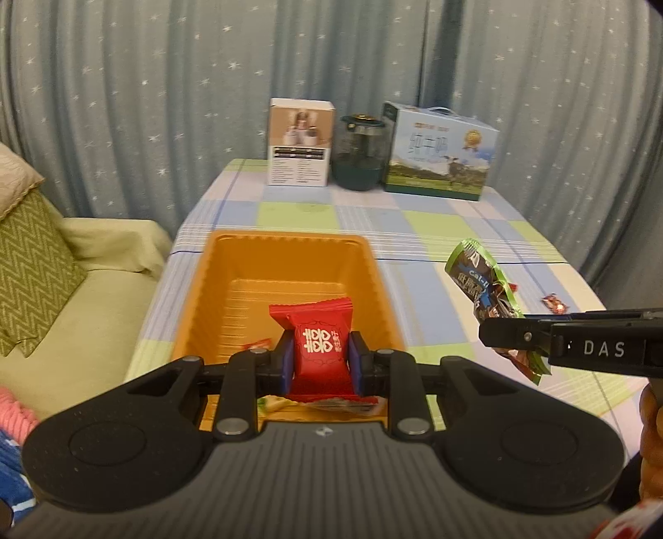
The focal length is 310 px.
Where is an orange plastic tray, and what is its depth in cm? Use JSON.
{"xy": [245, 272], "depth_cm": 41.5}
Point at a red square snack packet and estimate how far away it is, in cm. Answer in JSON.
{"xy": [321, 324], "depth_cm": 14.8}
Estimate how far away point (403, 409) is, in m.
0.066
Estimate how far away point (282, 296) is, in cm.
40.6
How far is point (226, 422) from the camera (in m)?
0.061
